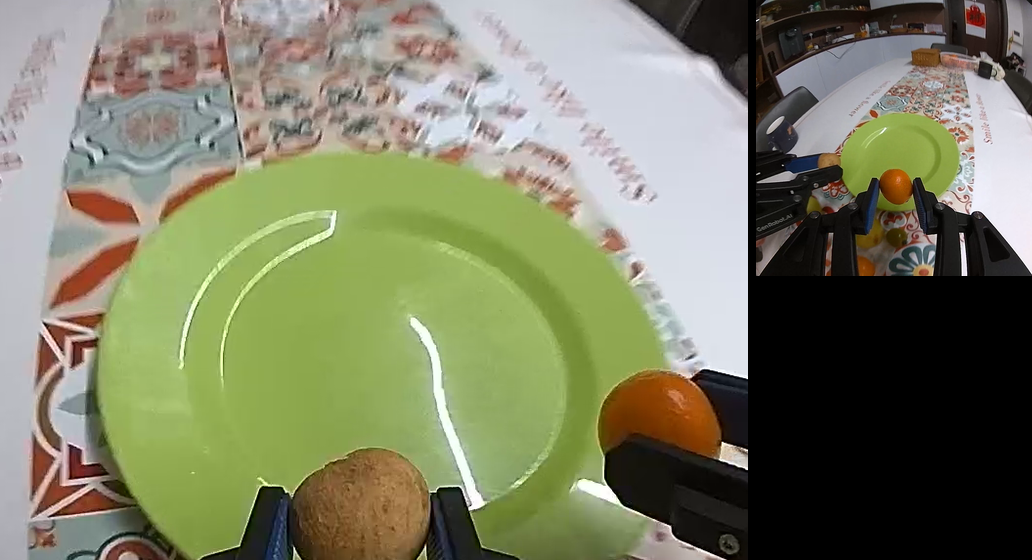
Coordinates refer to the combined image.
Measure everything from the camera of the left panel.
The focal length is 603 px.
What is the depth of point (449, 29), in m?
0.44
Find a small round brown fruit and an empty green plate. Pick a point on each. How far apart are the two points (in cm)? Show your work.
Small round brown fruit: pixel (361, 528), depth ≈ 10.5 cm
Empty green plate: pixel (366, 313), depth ≈ 24.0 cm
Gap across the image ≈ 4.7 cm
Depth gap = 24.0 − 10.5 = 13.5 cm
Total distance = √(gap across the image² + depth gap²) = √(4.7² + 13.5²) = 14.3 cm
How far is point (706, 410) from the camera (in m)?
0.13
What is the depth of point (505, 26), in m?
0.47
